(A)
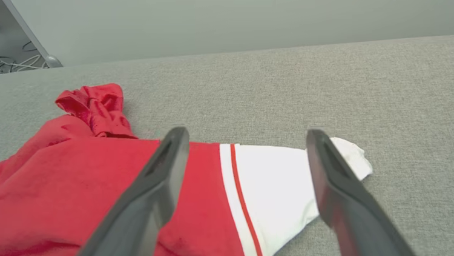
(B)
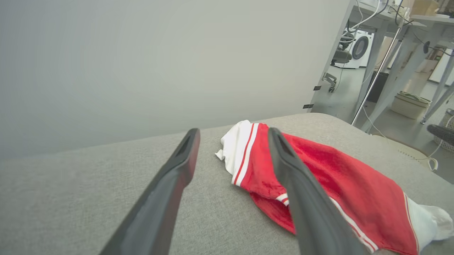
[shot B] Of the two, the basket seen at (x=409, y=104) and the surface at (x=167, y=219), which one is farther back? Farther: the basket seen at (x=409, y=104)
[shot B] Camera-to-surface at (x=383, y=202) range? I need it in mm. Depth: 229 mm.
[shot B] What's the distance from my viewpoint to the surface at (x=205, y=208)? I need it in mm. I'd estimate 238 mm.
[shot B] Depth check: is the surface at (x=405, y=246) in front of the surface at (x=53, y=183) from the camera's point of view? yes
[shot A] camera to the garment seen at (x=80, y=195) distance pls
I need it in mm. Somewhere near 219 mm.
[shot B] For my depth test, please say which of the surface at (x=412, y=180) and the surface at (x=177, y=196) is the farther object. It's the surface at (x=412, y=180).
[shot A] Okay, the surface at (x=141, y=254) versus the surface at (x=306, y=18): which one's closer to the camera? the surface at (x=141, y=254)
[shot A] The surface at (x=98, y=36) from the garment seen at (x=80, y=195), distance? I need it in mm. 649 mm or so.
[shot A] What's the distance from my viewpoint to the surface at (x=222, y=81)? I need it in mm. Looks like 376 mm.
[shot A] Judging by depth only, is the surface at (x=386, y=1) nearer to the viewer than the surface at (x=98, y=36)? yes
